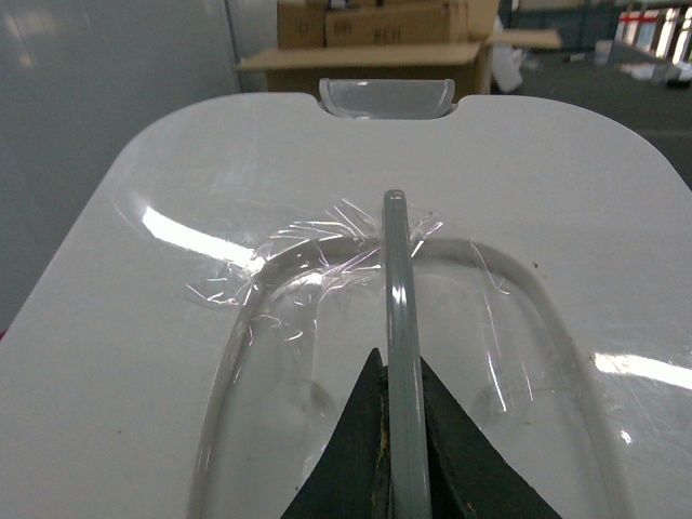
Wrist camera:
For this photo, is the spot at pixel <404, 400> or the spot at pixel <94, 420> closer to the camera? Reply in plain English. Between the spot at pixel <404, 400> and the spot at pixel <94, 420>, the lens is nearest to the spot at pixel <404, 400>.
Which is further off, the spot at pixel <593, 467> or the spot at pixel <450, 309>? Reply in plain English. Looking at the spot at pixel <593, 467> and the spot at pixel <450, 309>, the one further back is the spot at pixel <450, 309>.
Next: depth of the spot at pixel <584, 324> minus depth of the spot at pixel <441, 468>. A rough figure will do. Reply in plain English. Taking the spot at pixel <441, 468> as the reference, the spot at pixel <584, 324> is farther away by 63 mm.
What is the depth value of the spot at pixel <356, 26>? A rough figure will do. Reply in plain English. Measured from the camera, the spot at pixel <356, 26> is 949 mm away.
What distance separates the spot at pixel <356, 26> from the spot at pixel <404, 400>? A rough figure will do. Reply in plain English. Measured in 3D, the distance from the spot at pixel <356, 26> to the spot at pixel <404, 400> is 1034 mm.
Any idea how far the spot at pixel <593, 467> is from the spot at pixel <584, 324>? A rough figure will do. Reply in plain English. The direct distance between the spot at pixel <593, 467> and the spot at pixel <584, 324> works out to 41 mm.
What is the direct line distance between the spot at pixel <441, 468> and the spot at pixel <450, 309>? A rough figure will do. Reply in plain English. The direct distance between the spot at pixel <441, 468> and the spot at pixel <450, 309> works out to 75 mm.
